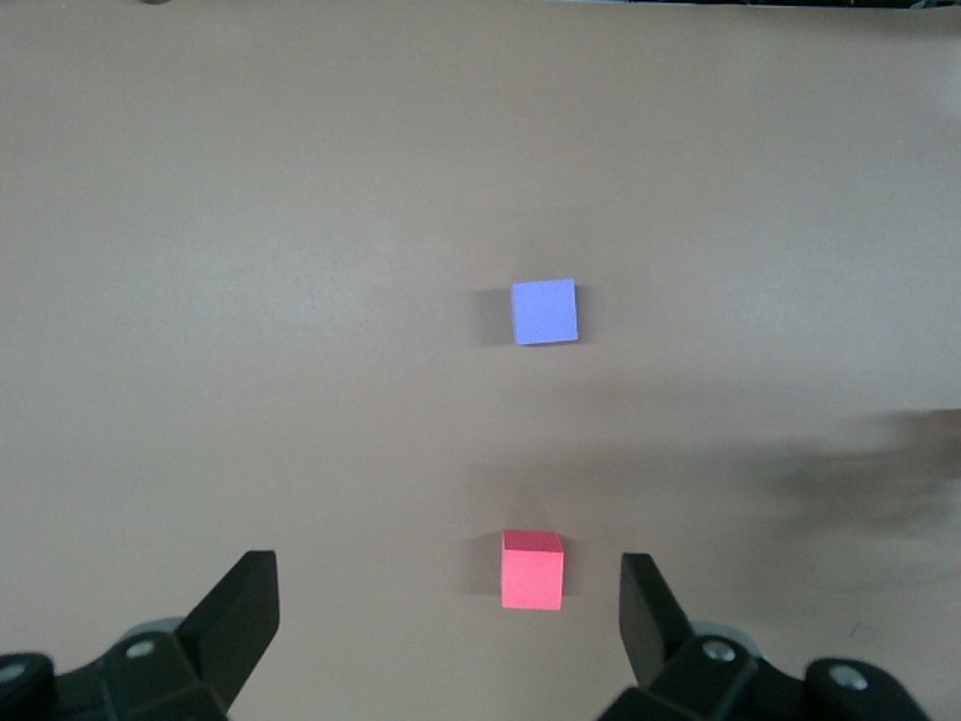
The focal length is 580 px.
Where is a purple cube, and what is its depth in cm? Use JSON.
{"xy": [544, 311], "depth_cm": 57.8}
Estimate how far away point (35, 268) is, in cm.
62.9
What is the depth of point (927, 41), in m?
0.617
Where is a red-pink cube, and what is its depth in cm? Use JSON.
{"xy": [532, 568], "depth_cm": 59.8}
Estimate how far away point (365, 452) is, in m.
0.646
